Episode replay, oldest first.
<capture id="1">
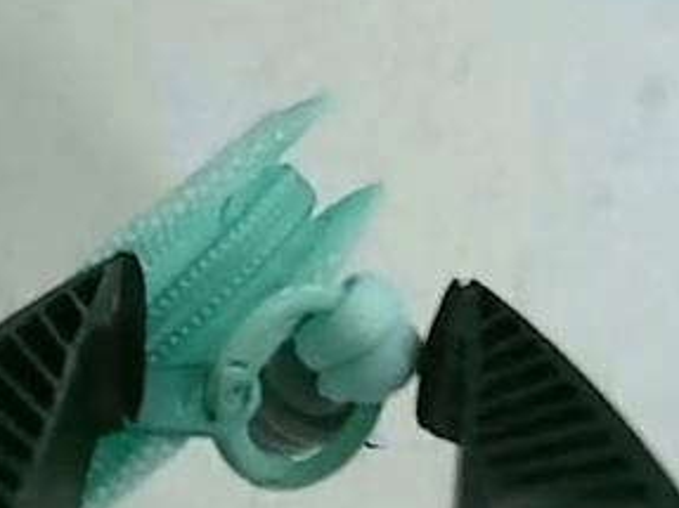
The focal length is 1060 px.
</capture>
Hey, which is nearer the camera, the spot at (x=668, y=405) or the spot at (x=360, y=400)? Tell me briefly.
The spot at (x=360, y=400), I think.
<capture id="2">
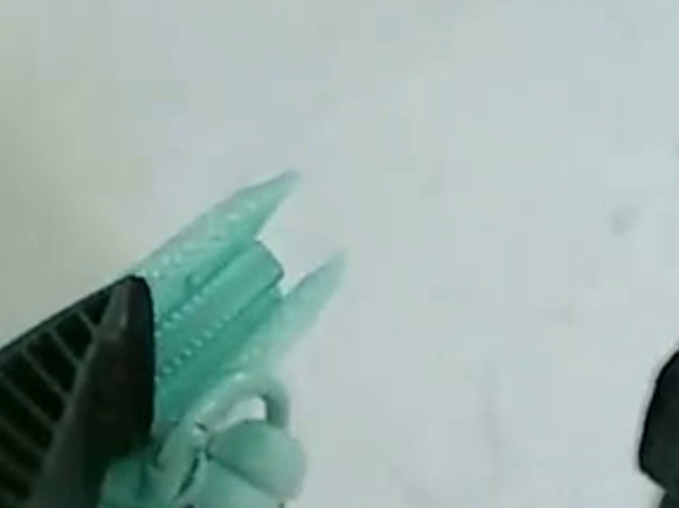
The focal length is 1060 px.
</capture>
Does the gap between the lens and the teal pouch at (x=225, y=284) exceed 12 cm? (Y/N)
Y
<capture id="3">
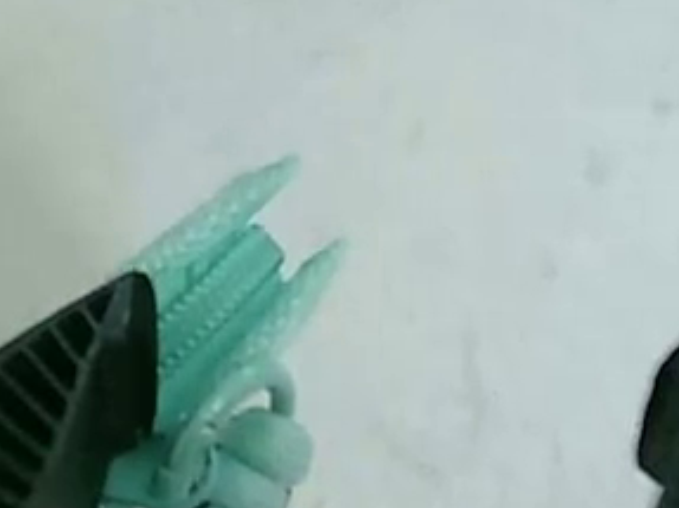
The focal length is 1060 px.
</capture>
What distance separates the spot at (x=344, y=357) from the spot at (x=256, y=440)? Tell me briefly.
Looks like 15 cm.
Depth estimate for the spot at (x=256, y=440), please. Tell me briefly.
Roughly 17 cm.
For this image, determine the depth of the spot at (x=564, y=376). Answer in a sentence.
It's roughly 33 cm from the lens.
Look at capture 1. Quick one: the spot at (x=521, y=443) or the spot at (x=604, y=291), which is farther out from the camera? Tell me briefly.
Probably the spot at (x=604, y=291).
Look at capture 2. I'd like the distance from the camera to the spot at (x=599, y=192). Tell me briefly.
Approximately 35 cm.
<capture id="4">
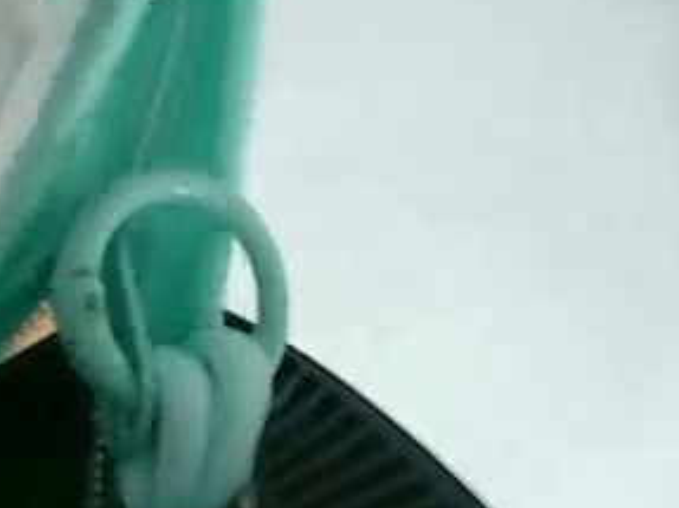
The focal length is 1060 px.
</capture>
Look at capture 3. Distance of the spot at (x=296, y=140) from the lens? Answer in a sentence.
The camera is 33 cm from the spot at (x=296, y=140).
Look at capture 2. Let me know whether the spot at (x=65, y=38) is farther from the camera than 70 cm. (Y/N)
N
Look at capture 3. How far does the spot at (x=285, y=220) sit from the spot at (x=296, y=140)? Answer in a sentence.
I'd say 3 cm.
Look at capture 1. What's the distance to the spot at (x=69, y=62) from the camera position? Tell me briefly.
30 cm, roughly.
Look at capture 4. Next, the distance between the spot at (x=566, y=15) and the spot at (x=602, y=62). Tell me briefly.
About 3 cm apart.
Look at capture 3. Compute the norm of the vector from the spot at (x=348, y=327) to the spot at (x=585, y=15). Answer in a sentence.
I'd say 13 cm.
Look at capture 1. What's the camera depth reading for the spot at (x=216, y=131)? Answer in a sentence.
I'd say 31 cm.
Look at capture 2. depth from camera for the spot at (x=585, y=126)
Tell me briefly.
About 36 cm.
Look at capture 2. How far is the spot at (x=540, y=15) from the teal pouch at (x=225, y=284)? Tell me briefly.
About 24 cm apart.
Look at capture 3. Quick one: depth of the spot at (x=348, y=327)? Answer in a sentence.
I'd say 32 cm.
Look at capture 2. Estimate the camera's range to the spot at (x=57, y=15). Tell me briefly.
Maybe 34 cm.
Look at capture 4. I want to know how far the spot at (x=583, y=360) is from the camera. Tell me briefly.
46 cm or so.
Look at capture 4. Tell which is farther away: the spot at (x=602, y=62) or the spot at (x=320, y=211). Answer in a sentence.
The more distant is the spot at (x=602, y=62).
